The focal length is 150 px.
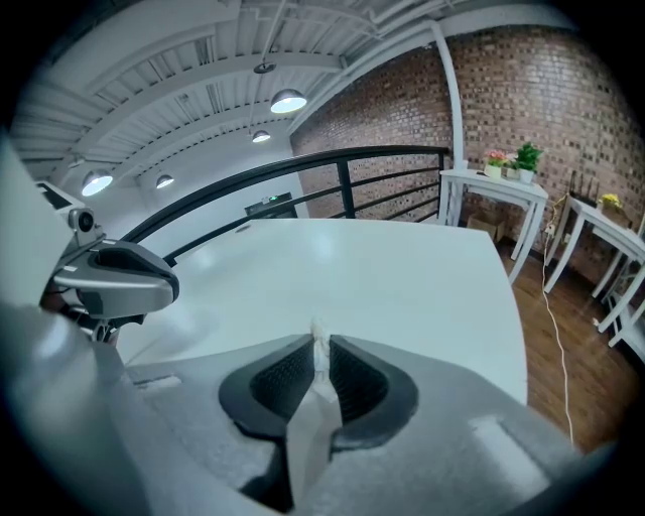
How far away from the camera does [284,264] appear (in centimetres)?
26.3

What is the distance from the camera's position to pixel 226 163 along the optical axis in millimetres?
4277

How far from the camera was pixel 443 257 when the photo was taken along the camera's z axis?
7.24 inches

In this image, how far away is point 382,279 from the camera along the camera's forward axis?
0.598 ft

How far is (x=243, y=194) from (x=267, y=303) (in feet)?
20.487

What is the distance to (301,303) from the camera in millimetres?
181

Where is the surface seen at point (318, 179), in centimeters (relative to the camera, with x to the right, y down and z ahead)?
(-14.1, -269.6, 456.9)

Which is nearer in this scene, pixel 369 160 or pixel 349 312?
pixel 349 312

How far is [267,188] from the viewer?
5.432 meters

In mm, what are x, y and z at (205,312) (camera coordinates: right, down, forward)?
(-186, 78, 199)

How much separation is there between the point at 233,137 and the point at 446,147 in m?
6.142

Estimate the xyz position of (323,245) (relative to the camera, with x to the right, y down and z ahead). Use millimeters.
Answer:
(-1, -34, 290)

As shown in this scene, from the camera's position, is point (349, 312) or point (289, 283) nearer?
point (349, 312)

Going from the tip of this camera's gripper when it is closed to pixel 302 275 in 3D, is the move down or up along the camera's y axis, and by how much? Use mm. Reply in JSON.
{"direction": "up", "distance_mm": 35}

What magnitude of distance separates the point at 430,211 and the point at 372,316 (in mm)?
2488

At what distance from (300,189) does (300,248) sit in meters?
6.666

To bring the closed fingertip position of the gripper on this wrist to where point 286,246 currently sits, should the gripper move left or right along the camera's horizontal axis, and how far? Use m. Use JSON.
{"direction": "left", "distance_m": 0.072}

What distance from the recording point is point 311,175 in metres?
4.865

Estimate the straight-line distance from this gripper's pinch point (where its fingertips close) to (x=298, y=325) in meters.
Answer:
0.054

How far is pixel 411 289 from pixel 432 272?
43 mm

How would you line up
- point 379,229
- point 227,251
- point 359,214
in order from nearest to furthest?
point 379,229 < point 227,251 < point 359,214

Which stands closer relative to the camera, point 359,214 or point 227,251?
point 227,251

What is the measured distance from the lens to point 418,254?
204 mm

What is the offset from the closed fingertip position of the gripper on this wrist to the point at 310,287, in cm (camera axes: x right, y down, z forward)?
(-0.9, -2.1, 9.4)

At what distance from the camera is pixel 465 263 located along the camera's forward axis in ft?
0.534

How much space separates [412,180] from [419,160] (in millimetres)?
331

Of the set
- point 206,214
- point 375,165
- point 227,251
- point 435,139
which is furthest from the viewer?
point 206,214
